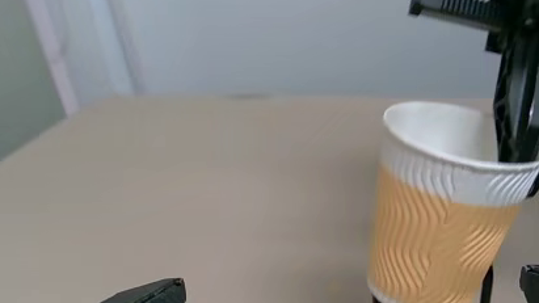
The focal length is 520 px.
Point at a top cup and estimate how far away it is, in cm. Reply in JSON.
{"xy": [450, 201], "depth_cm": 22.3}
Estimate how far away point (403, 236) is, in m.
0.248
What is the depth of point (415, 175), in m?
0.226
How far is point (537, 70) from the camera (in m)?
0.228
